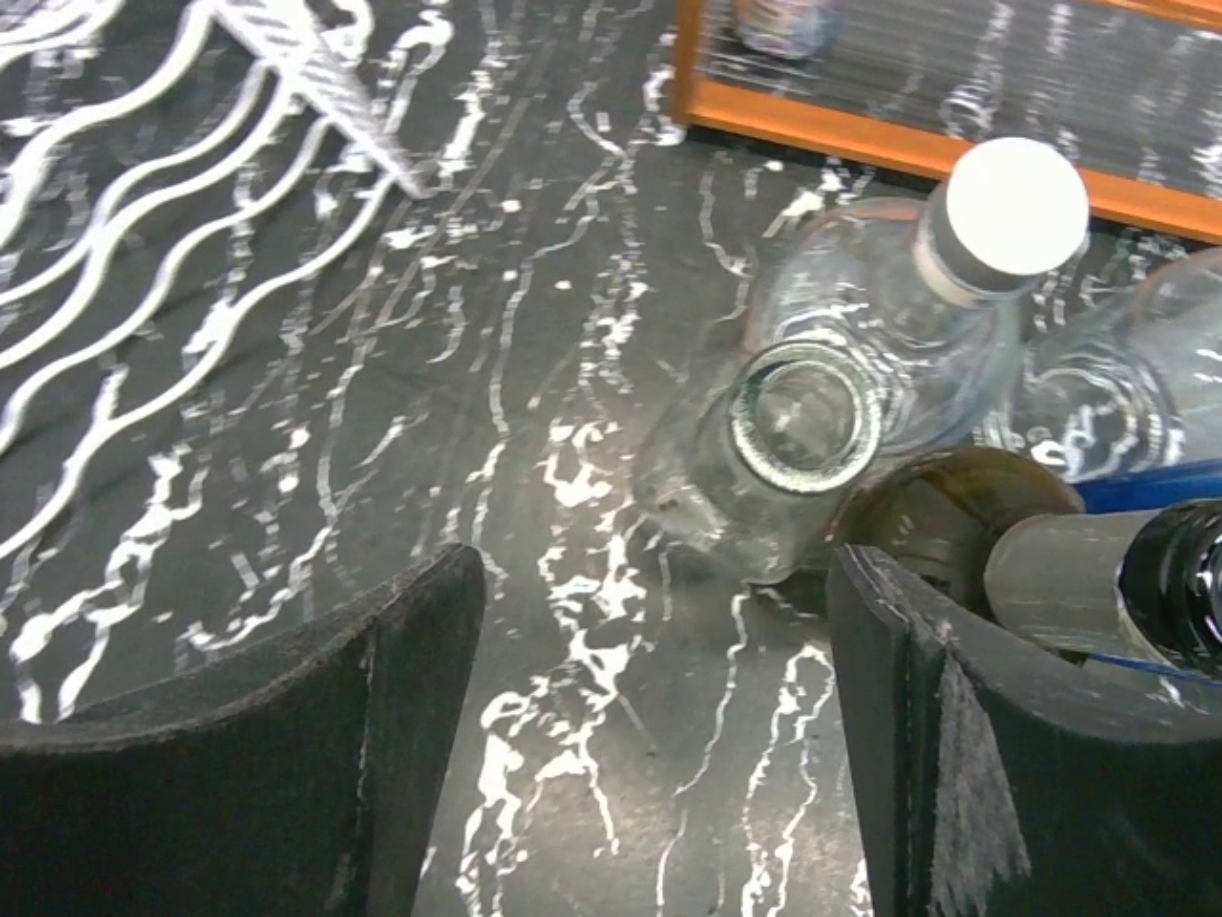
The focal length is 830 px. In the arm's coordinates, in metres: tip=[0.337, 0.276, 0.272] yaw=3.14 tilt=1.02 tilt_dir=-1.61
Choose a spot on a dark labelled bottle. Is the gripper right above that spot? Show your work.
Dark labelled bottle: at (1196, 587)
Spot straight below the gripper: (652, 582)
Offset right in the picture ≈ 0.080 m
Offset up in the picture ≈ -0.006 m
Picture right, in the arm's axes = (cos(yaw), sin(yaw)) = (cos(3.14), sin(3.14)) = (-1.000, 0.002)
Picture up, in the arm's axes = (-sin(yaw), cos(yaw)) = (-0.002, -1.000)
Move = offset right × picture right + offset up × picture up = 0.080 × (-1.000, 0.002) + (-0.006) × (-0.002, -1.000) = (-0.080, 0.006) m
Target = tip + move = (0.337, 0.276) + (-0.080, 0.006) = (0.257, 0.282) m
Distance to move = √((-0.080)² + 0.006²) = 0.080 m
Lined up (within 0.02 m)? 0.080 ≥ 0.02, so no
